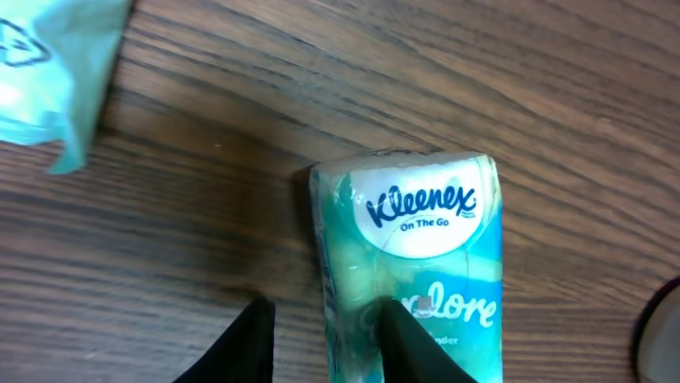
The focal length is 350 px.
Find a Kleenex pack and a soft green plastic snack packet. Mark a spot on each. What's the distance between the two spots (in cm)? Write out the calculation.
Kleenex pack: at (407, 206), depth ~ 8.6 cm
Soft green plastic snack packet: at (60, 33), depth ~ 7.1 cm
Offset in the image plane ~ 8.3 cm
Depth offset = 8.6 - 7.1 = 1.5 cm
Distance = sqrt(offset in the image plane**2 + depth offset**2) = sqrt(8.3**2 + 1.5**2) = 8.4 cm
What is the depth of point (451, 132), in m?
0.12
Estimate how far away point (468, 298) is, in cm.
9.3
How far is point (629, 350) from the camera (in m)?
0.15
